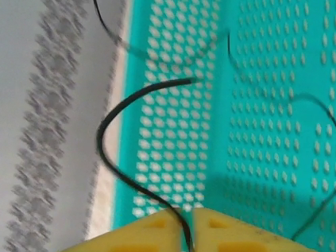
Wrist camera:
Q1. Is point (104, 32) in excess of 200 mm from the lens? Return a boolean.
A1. true

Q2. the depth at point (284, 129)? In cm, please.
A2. 27.7 cm

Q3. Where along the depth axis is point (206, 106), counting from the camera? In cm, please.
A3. 32.7 cm

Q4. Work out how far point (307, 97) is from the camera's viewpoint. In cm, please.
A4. 26.1 cm

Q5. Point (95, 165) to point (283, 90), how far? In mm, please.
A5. 412 mm

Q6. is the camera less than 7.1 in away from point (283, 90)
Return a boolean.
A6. false

